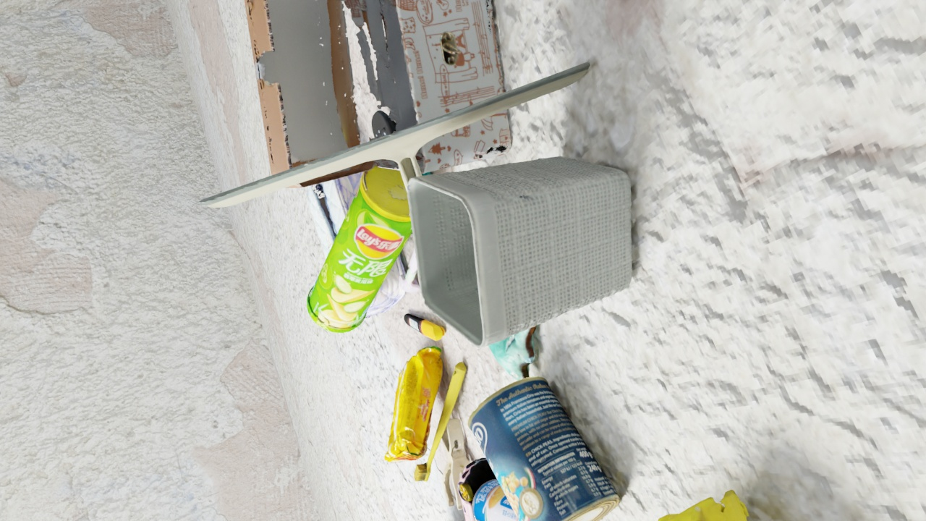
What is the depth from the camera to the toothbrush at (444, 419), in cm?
76.2
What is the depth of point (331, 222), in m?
0.82
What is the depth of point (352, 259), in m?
0.67
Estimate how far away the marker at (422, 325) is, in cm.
79.5
